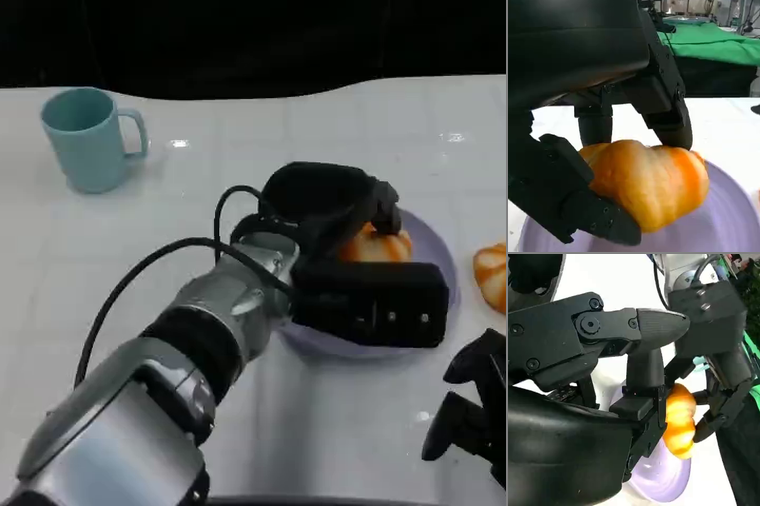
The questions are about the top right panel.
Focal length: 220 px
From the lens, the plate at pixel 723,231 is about 0.19m away.
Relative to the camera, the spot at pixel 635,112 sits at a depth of 0.44m.
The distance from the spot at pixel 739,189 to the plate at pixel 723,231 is 0.04m.
